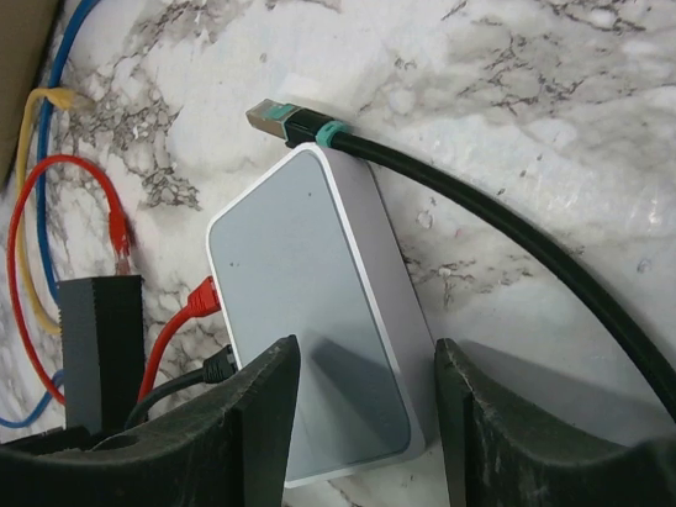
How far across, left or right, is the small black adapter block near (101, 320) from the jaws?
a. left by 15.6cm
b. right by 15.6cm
a
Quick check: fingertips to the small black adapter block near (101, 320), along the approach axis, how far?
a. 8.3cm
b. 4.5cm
a
